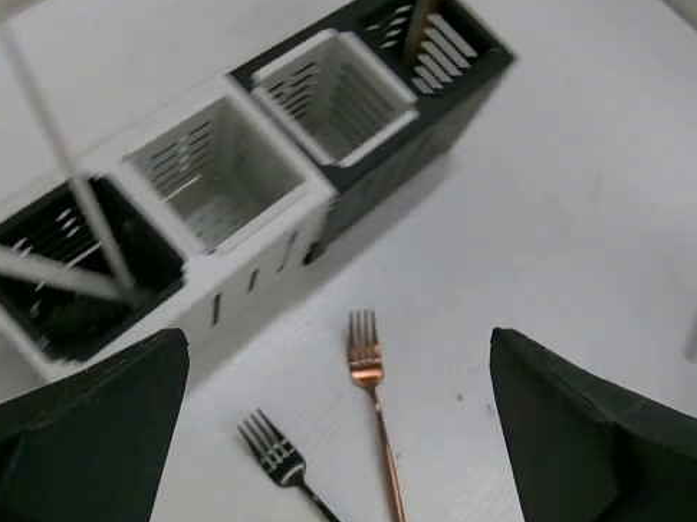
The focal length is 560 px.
[request] If I'm looking through this camera, how far away is the point at (85, 209)?
[reply] Approximately 313 millimetres.
[request] What's farther from the viewpoint: the point at (174, 144) or the point at (26, 111)?
[reply] The point at (26, 111).
[request] What depth would a depth sensor at the camera report for the point at (56, 75)?
[reply] Approximately 475 millimetres.
